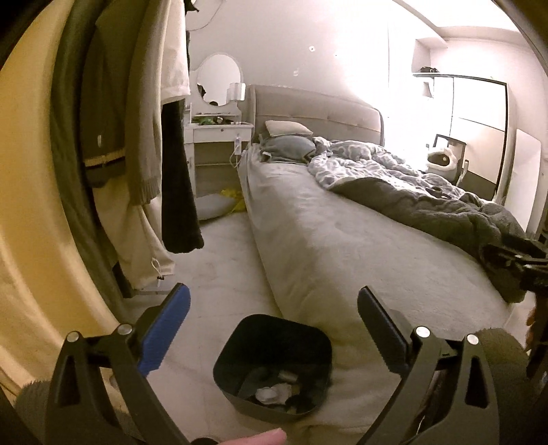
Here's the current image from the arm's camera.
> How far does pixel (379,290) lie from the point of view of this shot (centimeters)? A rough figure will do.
34
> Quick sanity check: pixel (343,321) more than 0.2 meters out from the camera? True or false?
True.
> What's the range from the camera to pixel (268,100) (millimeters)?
1636
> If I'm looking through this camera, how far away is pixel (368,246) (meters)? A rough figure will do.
0.47
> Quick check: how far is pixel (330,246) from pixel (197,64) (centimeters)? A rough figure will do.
197
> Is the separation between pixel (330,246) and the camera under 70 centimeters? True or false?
True.
